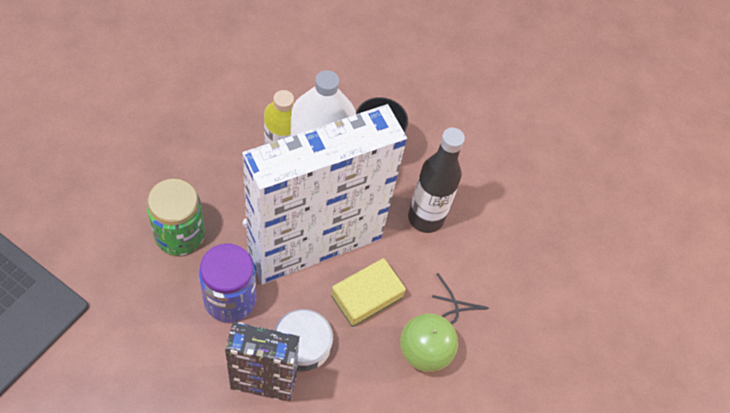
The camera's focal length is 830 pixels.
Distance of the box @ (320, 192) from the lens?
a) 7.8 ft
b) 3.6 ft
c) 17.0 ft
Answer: b
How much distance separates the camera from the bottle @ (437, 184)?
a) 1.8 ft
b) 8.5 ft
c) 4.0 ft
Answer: c
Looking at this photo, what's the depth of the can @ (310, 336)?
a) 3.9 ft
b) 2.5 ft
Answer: a
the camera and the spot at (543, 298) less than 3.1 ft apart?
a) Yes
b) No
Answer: b
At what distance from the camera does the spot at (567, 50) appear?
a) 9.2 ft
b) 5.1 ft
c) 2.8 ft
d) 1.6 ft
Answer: b
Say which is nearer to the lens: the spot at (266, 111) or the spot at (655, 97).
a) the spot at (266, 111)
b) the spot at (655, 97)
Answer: a
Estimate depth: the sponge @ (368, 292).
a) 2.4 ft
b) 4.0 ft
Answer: b
